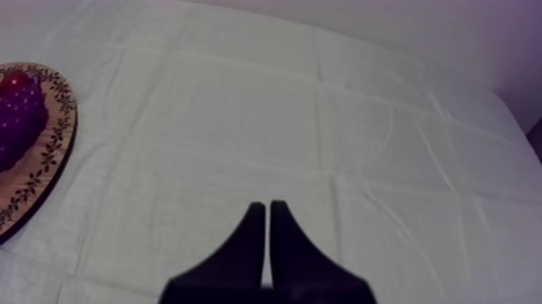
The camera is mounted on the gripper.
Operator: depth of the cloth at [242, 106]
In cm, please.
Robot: 39.8 cm.
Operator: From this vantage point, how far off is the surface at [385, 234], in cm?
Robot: That's 31.5 cm.
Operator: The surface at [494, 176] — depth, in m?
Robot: It's roughly 0.434 m from the lens.
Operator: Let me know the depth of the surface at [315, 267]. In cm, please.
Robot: Its depth is about 6.8 cm.
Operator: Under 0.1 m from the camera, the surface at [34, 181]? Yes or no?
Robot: No.
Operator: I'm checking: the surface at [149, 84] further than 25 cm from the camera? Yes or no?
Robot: Yes.
